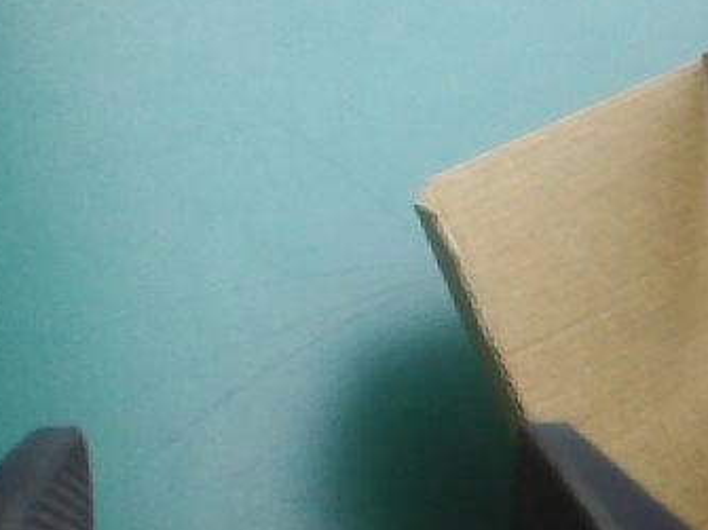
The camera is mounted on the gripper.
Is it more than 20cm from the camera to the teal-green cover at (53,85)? Yes.
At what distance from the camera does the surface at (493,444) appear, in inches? About 14in from the camera.
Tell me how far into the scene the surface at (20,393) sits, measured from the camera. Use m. Roughly 0.35m.
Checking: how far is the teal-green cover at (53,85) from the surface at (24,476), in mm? Just about 326mm.
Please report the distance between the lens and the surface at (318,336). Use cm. 37cm or so.
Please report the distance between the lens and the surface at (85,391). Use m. Around 0.35m.
